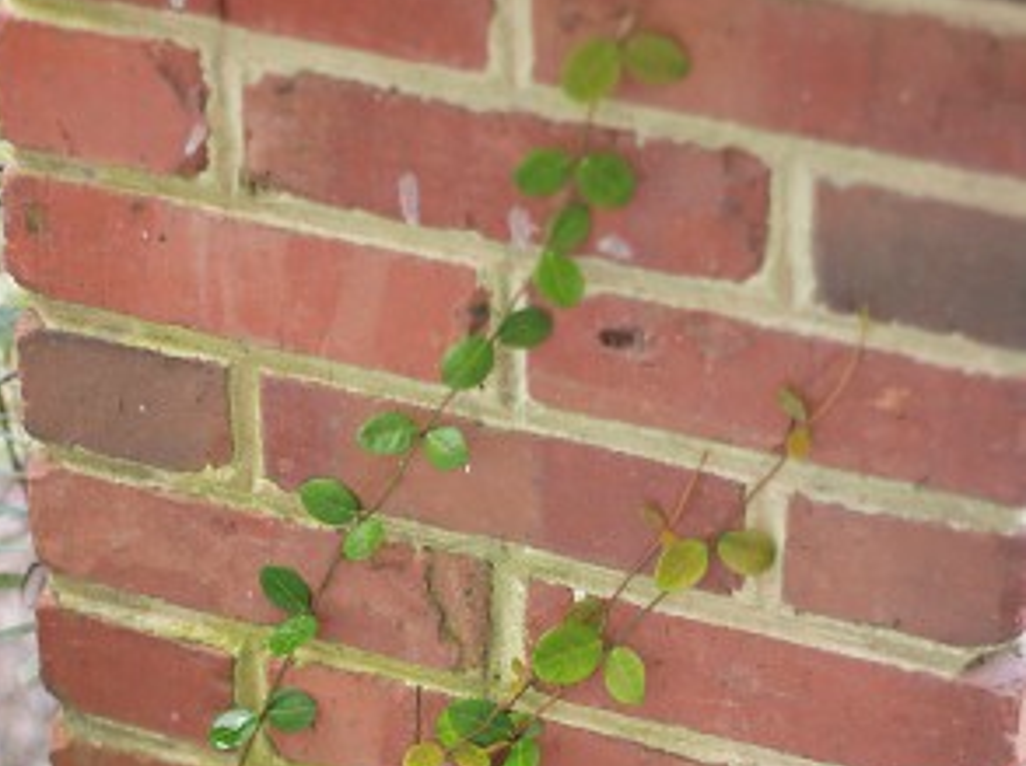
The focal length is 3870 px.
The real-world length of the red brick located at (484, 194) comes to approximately 0.19 m.
